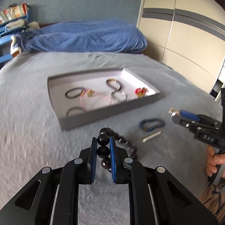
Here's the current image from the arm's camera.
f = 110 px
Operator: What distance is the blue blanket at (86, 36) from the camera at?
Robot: Estimated at 0.79 m.
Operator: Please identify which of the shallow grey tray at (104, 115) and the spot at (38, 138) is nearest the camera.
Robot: I'd say the spot at (38, 138).
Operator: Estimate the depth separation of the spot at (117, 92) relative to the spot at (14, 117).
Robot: Looks like 0.14 m.
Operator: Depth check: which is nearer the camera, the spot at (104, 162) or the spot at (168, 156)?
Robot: Looks like the spot at (104, 162).
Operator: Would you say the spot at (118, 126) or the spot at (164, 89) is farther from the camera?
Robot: The farther one is the spot at (164, 89).
